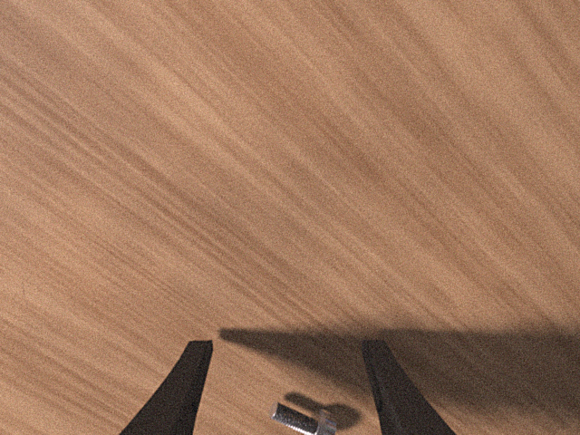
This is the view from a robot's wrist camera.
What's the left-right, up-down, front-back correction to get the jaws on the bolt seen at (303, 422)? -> Right: 0.2 inches / down: 1.3 inches / back: 0.1 inches.
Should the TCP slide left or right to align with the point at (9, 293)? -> Left.
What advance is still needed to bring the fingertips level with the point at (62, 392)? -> 0.3 inches.
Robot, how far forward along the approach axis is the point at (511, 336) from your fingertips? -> 0.3 inches.
